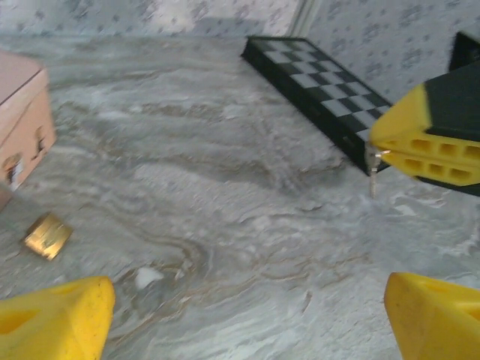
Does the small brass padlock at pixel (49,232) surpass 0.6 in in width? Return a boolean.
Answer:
true
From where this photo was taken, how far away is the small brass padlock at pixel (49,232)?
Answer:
~23 cm
